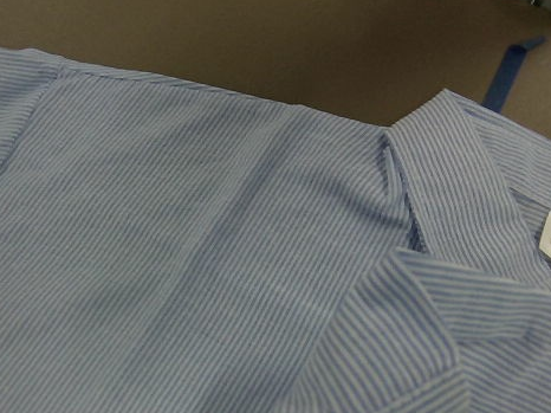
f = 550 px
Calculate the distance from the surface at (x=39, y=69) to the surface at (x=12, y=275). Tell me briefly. Around 117 millimeters.
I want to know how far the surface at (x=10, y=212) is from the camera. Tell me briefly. Roughly 256 millimeters from the viewpoint.
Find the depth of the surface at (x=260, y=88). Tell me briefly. Roughly 294 millimeters from the viewpoint.
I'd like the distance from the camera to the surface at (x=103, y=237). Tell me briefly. The depth is 252 millimeters.
